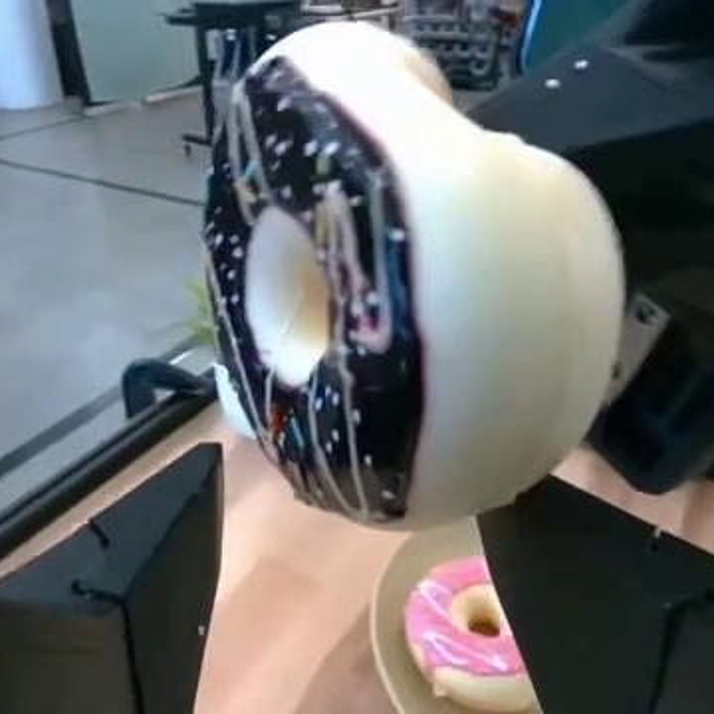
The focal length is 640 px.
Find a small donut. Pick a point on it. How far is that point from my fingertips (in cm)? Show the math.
Where the fingertips would meet: pixel (358, 474), depth ≈ 11.0 cm
Small donut: pixel (415, 274), depth ≈ 6.5 cm
Forward = object depth − fingertip depth = 6.5 − 11.0 = -4.5 cm
Right of the fingertips ≈ 0.2 cm
Down from the fingertips ≈ -2.8 cm
Straight-line distance = √(forward² + right² + down²) = √((-4.5)² + 0.2² + (-2.8)²) = 5.3 cm
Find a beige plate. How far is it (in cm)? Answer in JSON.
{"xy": [437, 546], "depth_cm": 38.9}
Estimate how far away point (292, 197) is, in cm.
7.8
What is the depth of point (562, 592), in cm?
7.9
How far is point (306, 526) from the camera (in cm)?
44.1
